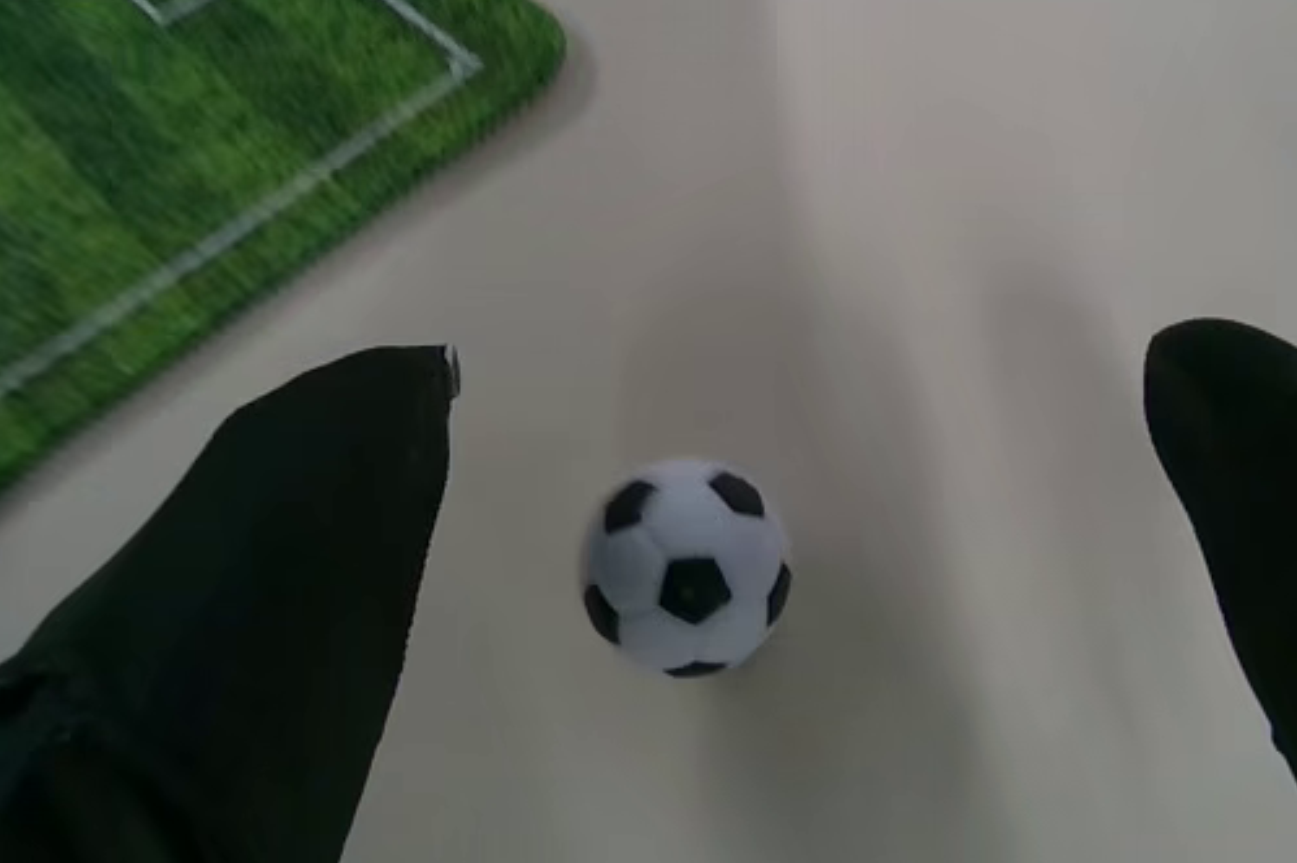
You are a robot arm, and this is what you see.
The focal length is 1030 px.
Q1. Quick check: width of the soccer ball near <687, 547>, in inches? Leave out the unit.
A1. 0.9

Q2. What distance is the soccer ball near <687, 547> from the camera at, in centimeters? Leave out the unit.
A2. 11.0

